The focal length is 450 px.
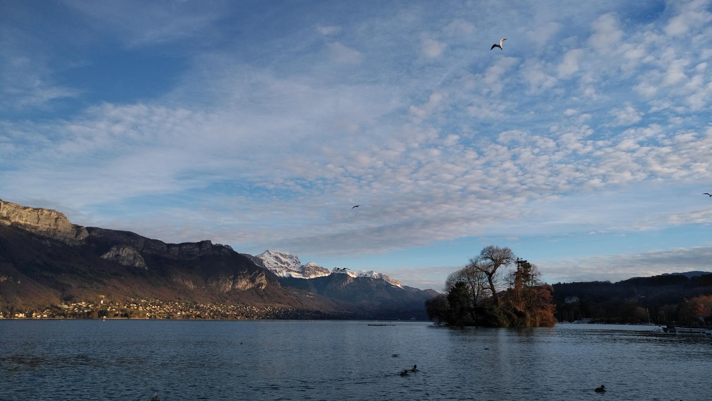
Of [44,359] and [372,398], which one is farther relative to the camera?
[44,359]

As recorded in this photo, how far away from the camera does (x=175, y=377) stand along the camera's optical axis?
130 ft

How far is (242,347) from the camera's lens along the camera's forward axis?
72.0 metres

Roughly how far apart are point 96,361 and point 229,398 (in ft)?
100

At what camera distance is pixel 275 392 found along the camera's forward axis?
31.6 metres

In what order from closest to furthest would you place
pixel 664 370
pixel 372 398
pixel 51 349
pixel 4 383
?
1. pixel 372 398
2. pixel 4 383
3. pixel 664 370
4. pixel 51 349

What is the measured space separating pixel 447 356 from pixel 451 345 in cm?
1408

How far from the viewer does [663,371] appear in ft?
138

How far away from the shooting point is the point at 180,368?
46125 mm

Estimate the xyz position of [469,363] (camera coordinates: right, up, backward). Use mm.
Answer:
(11781, -16899, -46844)

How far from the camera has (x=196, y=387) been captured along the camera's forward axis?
113 feet

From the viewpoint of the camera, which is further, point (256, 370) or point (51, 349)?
point (51, 349)

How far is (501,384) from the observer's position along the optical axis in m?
34.4

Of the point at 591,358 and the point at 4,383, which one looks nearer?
the point at 4,383

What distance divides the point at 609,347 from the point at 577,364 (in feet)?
89.2

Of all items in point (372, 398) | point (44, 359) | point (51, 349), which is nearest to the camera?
point (372, 398)

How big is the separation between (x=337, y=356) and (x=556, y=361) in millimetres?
25251

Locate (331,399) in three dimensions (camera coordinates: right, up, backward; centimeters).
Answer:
(-158, -1271, -2886)

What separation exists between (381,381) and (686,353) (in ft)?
152

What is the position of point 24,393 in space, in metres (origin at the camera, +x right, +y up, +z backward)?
(-23.02, -13.39, -31.38)

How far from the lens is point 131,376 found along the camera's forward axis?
131ft

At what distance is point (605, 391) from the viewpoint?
1258 inches

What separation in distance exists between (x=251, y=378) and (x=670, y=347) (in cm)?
6485
